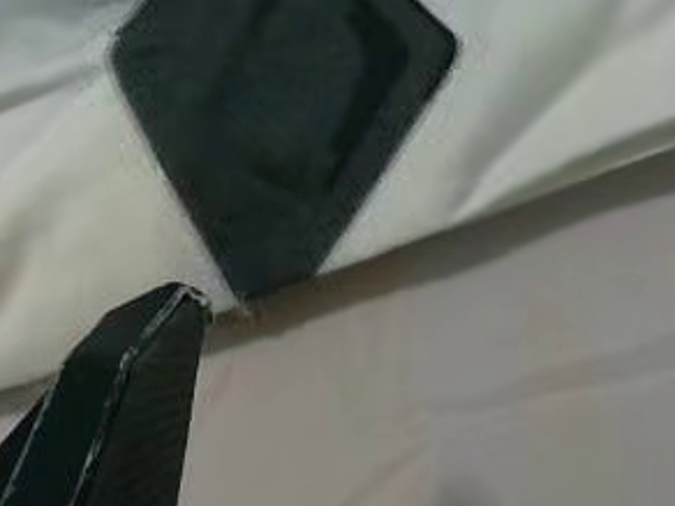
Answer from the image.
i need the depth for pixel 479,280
Around 203 mm
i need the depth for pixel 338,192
Around 193 mm
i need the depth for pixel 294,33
Around 197 mm
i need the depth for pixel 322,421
Around 199 mm
